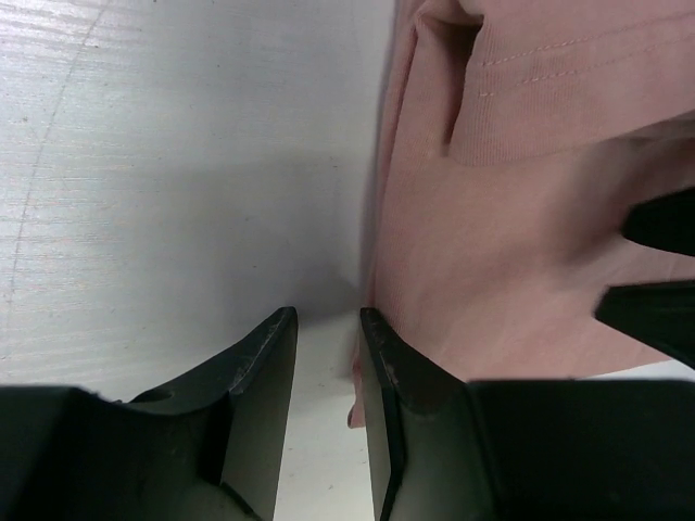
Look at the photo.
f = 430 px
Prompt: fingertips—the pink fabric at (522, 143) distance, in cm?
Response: Looks like 8.2 centimeters.

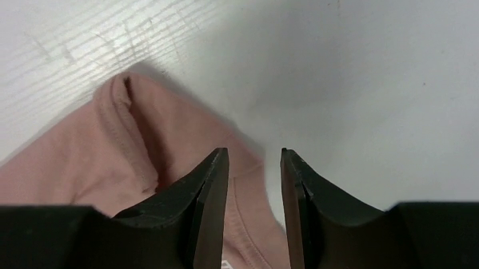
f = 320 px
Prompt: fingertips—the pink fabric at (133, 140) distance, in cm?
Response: Looks like 6.8 centimeters.

